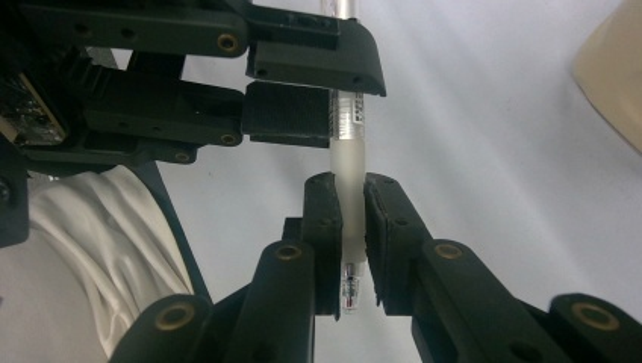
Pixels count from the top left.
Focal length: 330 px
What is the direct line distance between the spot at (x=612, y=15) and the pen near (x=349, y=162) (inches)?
5.1
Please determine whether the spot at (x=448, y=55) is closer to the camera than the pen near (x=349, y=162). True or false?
False
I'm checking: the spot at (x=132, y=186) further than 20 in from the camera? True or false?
False
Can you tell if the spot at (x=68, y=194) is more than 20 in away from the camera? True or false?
False
